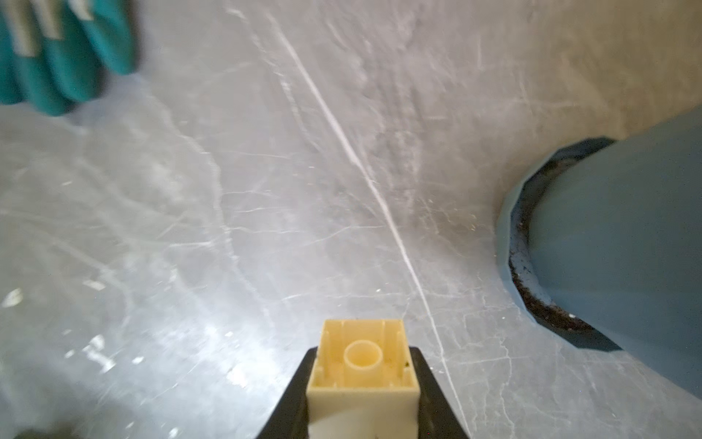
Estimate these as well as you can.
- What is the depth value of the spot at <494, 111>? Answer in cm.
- 18.8 cm.
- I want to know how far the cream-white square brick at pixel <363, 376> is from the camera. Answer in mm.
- It's 75 mm away.
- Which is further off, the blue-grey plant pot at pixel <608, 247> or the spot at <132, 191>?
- The spot at <132, 191> lies farther out.
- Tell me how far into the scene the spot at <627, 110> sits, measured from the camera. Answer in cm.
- The spot at <627, 110> sits about 19.1 cm away.
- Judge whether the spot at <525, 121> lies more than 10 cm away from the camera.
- Yes.
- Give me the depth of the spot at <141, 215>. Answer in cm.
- Roughly 18.0 cm from the viewpoint.
